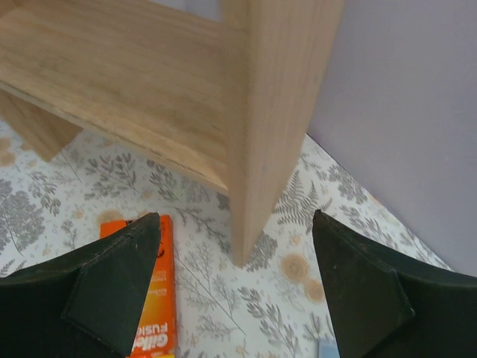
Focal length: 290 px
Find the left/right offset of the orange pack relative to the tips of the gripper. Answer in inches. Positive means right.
-3.9
